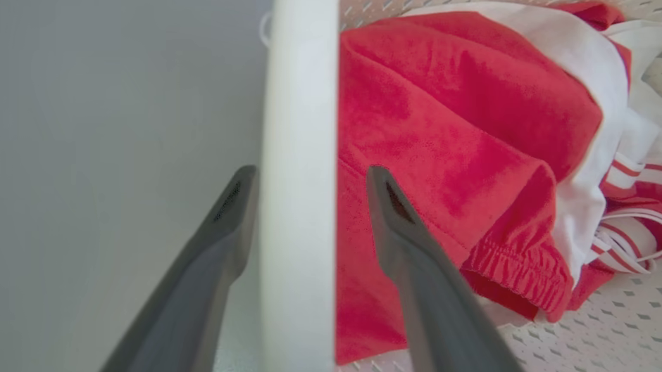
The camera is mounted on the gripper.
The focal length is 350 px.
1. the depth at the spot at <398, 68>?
Approximately 12.5 cm.
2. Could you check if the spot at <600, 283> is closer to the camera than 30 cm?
Yes
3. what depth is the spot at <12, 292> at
It's roughly 18.2 cm from the lens.
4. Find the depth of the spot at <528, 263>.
The camera is 14.6 cm from the spot at <528, 263>.
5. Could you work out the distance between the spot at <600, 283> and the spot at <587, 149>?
They're about 10.8 cm apart.
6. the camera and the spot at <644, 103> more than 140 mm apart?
Yes
